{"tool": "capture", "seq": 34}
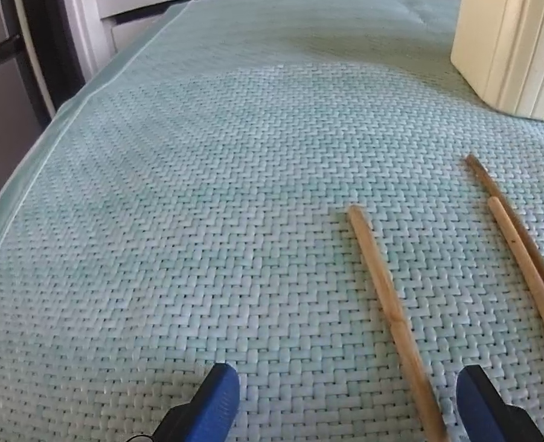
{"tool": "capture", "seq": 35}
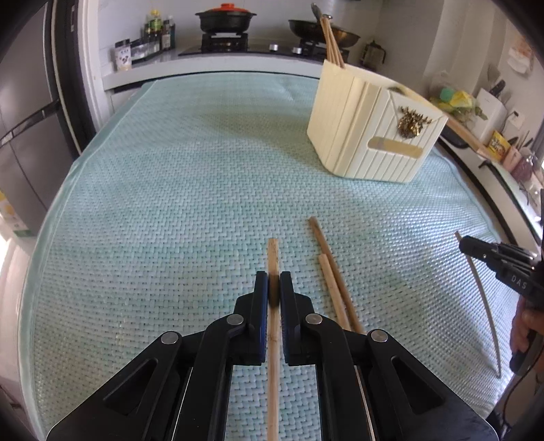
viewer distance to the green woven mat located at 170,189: 0.207 metres.
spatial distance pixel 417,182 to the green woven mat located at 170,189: 0.358 metres.
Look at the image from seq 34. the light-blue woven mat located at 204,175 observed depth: 0.207 metres.
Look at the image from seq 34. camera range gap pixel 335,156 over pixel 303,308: 0.067 metres.
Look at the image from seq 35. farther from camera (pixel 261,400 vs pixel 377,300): Pixel 377,300.
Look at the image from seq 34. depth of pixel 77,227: 0.193 metres.
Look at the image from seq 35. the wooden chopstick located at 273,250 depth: 0.139 metres.
